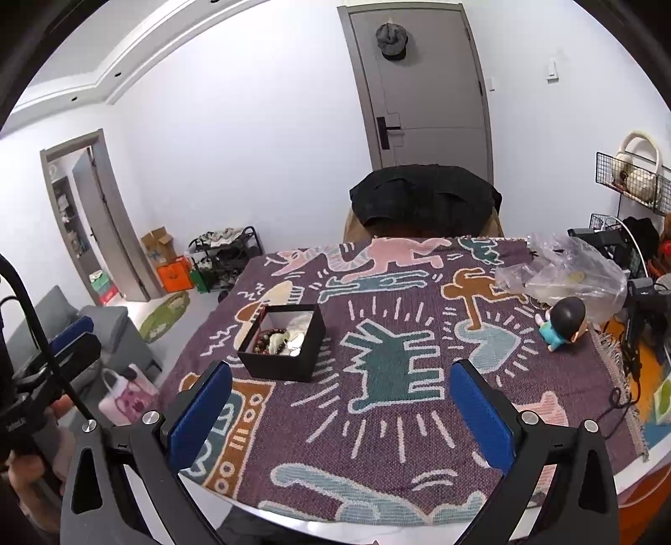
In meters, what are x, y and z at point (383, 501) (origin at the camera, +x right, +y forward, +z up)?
(0.046, 0.200, -0.223)

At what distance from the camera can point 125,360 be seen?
111.7 centimetres

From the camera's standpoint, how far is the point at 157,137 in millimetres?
1587

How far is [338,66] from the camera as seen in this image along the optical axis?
4.088 ft

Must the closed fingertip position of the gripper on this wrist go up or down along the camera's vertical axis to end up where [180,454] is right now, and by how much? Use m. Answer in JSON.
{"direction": "down", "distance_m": 0.017}

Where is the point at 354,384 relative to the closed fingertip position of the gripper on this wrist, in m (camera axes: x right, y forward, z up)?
(0.019, 0.213, -0.097)

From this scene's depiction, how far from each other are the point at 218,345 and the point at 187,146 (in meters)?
2.054

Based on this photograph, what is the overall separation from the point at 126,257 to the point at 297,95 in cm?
241.6

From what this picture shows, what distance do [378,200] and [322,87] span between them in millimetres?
1249

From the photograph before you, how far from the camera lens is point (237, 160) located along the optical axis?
1.715 meters

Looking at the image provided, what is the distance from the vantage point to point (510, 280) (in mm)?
391

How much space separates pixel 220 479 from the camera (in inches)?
9.33

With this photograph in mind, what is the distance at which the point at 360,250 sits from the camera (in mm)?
650

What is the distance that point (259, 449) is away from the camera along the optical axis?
274mm

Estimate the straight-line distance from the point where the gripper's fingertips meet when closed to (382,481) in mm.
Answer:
201

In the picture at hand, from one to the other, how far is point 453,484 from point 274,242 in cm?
211.0

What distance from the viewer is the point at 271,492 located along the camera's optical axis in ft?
0.732

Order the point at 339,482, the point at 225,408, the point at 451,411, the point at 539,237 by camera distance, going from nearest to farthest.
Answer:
the point at 339,482
the point at 451,411
the point at 225,408
the point at 539,237

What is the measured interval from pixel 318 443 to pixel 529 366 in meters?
0.308

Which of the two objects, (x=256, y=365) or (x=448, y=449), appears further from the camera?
(x=256, y=365)

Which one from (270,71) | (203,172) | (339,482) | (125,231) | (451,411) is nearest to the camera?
(339,482)

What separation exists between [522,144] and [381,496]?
158.2cm

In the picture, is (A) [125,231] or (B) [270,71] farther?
(A) [125,231]

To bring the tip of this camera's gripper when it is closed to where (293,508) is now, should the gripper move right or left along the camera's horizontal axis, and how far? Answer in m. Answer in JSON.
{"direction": "left", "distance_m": 0.052}

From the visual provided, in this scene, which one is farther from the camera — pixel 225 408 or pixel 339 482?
pixel 225 408

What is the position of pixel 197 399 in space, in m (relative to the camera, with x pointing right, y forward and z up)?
(-0.052, 0.078, -0.041)

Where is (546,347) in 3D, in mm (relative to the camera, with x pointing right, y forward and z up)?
(322, 300, -91)
